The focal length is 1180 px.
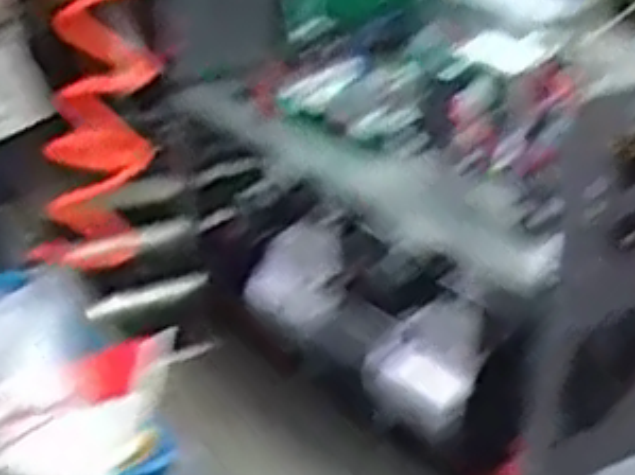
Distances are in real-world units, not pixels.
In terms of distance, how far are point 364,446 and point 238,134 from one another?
482mm

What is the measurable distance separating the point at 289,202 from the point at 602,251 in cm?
41.0

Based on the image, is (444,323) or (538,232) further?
(444,323)

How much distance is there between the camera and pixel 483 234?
3.142 ft

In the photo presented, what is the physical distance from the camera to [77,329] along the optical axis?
1.170 metres

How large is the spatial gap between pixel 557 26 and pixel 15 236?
84.9 cm

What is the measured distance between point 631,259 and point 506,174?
147 mm

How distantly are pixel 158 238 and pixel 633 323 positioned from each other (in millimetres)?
794

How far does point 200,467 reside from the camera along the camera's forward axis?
1.447 metres

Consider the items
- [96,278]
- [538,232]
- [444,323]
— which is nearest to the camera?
[538,232]

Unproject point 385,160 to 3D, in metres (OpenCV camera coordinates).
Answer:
(0.062, -0.070, 1.073)

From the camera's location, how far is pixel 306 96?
116.0 cm

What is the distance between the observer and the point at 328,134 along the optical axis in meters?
1.123

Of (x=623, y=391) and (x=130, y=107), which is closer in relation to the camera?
(x=623, y=391)

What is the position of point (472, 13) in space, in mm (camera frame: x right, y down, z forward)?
(141, -204, 1081)

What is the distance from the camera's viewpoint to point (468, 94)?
95.8 cm

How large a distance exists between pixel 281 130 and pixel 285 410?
45.2 cm

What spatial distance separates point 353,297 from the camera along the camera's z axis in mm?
1154

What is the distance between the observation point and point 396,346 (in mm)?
1099

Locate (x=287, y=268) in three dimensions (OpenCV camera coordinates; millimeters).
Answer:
(-28, 31, 1203)

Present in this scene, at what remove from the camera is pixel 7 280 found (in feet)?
4.125

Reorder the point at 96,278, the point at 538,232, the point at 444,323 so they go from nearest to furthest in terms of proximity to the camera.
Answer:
the point at 538,232 → the point at 444,323 → the point at 96,278

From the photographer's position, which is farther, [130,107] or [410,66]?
[130,107]
